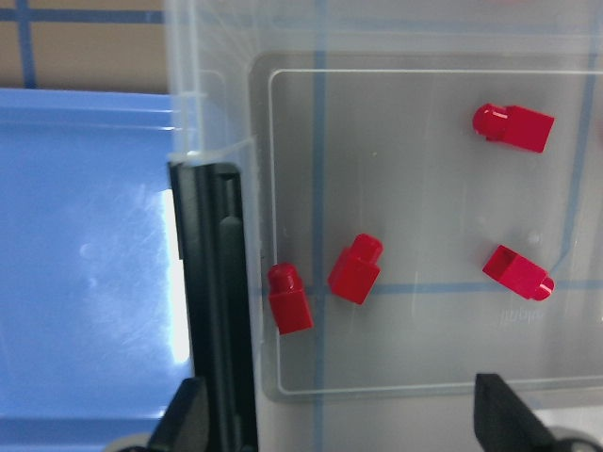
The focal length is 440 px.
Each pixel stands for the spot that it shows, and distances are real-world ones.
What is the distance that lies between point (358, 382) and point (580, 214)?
0.882 ft

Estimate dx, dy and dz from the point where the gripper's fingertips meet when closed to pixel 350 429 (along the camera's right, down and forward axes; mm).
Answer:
(36, 150, 288)

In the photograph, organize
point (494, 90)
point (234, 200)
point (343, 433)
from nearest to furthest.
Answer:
point (234, 200), point (494, 90), point (343, 433)

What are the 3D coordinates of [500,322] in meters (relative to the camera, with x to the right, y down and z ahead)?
(0.195, 0.094, 0.434)

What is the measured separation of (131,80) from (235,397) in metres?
0.269

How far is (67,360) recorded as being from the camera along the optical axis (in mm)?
412

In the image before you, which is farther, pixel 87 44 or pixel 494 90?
pixel 494 90

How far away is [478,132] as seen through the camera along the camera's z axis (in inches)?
14.99

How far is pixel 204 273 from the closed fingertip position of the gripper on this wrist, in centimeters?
9.6

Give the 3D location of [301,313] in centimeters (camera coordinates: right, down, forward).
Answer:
(-0.3, 7.4, 37.8)

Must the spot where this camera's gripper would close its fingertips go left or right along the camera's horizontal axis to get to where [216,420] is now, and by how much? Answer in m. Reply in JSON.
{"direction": "left", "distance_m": 0.062}

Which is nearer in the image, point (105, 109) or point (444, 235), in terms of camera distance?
point (105, 109)

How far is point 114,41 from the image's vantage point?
35.6 cm

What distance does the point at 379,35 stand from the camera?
36.7cm

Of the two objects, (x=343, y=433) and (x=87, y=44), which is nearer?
(x=87, y=44)

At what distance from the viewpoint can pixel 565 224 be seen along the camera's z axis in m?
0.415

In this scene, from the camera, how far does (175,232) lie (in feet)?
0.731

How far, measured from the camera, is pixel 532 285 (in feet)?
1.279

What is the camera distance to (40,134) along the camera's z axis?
0.366 m

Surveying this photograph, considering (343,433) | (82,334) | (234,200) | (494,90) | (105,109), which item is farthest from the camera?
(343,433)

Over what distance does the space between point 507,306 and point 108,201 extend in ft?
1.272

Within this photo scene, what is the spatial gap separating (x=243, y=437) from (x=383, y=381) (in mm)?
220

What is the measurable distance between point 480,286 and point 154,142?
13.03 inches

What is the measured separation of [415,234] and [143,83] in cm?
27.3

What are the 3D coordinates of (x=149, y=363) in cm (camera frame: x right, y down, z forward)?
(-14.8, 13.0, 41.8)

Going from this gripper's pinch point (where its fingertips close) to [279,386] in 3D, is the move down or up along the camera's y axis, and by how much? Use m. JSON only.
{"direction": "down", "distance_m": 0.099}

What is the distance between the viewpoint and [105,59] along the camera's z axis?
359 millimetres
